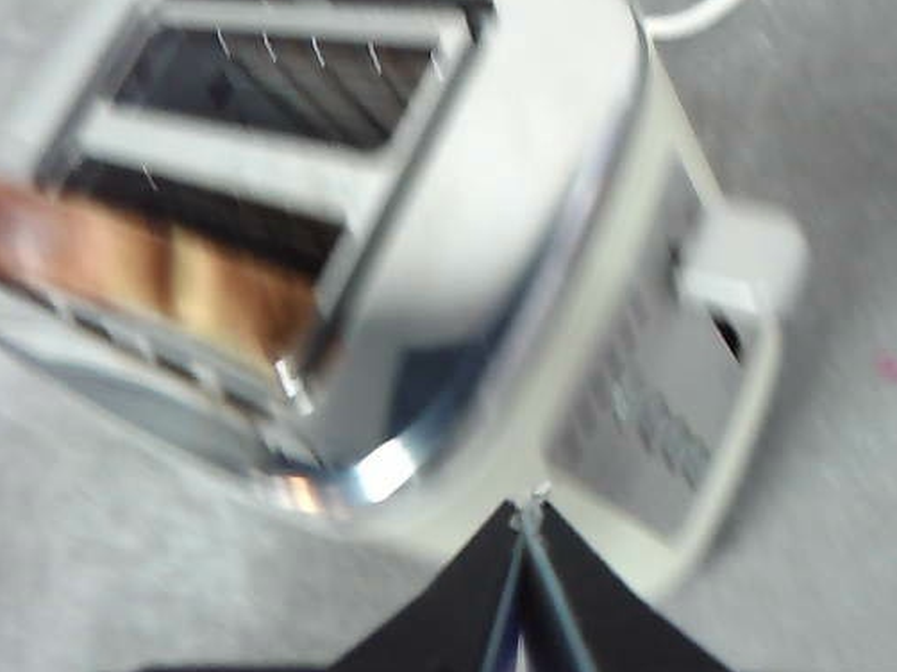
How far in front of the end effector tip, along its axis, is the button at column 744, row 260? A rough figure will do. 8 cm
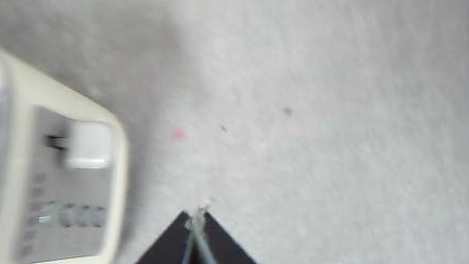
How far in front of the end effector tip, along its axis, is the white lever at column 87, row 146? A rough figure will do. 13 cm
